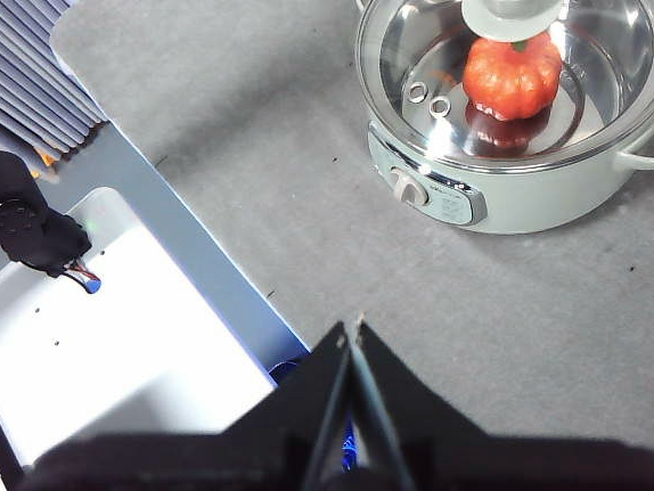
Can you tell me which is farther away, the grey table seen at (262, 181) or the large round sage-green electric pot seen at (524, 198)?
grey table
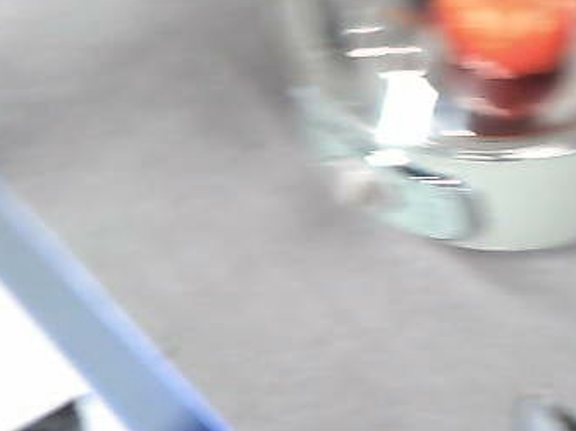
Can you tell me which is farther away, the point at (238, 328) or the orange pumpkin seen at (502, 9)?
point at (238, 328)
